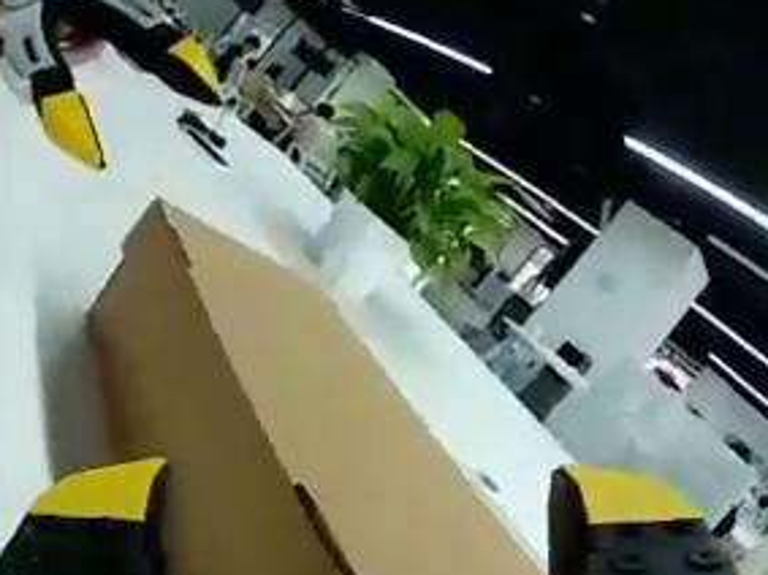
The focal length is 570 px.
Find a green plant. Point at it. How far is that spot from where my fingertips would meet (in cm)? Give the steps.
Where the fingertips would meet: at (391, 446), depth ≈ 12.8 cm
Green plant: at (402, 161), depth ≈ 86.9 cm
Forward = object depth - fingertip depth = 86.9 - 12.8 = 74.1 cm
Right of the fingertips ≈ 7.9 cm
Down from the fingertips ≈ -13.5 cm
Total distance = sqrt(forward^2 + right^2 + down^2) = sqrt(74.1^2 + 7.9^2 + (-13.5)^2) = 75.7 cm
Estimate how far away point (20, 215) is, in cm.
37.0
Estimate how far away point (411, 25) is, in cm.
538.9
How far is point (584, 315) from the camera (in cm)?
501.5
